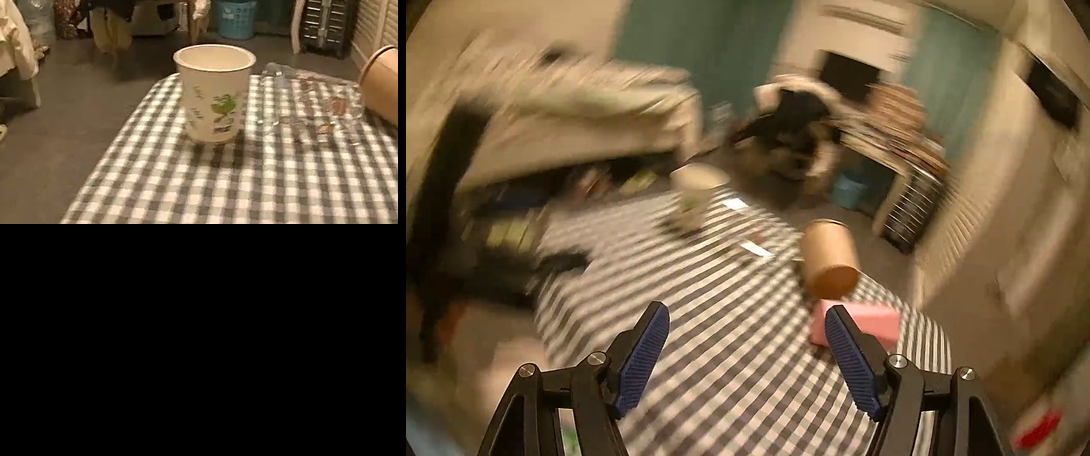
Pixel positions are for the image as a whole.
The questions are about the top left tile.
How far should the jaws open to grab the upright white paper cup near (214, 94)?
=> ~0.058 m
